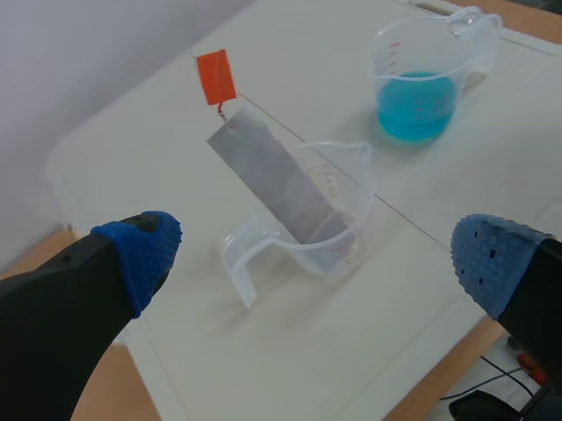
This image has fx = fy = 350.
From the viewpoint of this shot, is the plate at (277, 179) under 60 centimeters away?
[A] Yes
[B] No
[A] Yes
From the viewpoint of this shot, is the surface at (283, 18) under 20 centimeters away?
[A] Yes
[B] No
[B] No
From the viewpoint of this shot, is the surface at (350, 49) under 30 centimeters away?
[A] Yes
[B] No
[B] No
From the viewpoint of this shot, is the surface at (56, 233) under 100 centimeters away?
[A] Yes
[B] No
[A] Yes
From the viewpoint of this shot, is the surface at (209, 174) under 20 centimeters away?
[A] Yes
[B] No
[B] No
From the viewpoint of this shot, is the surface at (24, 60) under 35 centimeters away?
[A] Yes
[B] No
[B] No
